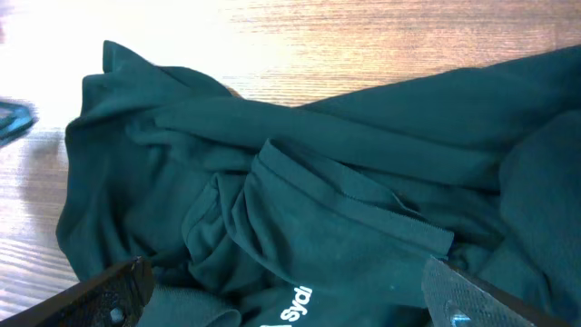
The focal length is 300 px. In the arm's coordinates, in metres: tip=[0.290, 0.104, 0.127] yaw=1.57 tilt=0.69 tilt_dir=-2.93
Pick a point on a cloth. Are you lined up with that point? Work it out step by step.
Cloth: pixel (287, 207)
Spot straight below the gripper: (317, 250)
Error right in the picture ≈ -0.023 m
Error up in the picture ≈ 0.031 m
Picture right, in the arm's axes = (cos(yaw), sin(yaw)) = (cos(1.57), sin(1.57)) = (0.001, 1.000)
Picture up, in the arm's axes = (-sin(yaw), cos(yaw)) = (-1.000, 0.001)
Move = error right · picture right + error up · picture up = -0.023 · (0.001, 1.000) + 0.031 · (-1.000, 0.001) = (-0.031, -0.023) m
Target = tip + move = (0.290, 0.104) + (-0.031, -0.023) = (0.259, 0.081) m
Length of the move = √((-0.031)² + (-0.023)²) = 0.039 m
Lined up (within 0.02 m)? 0.039 ≥ 0.02, so no
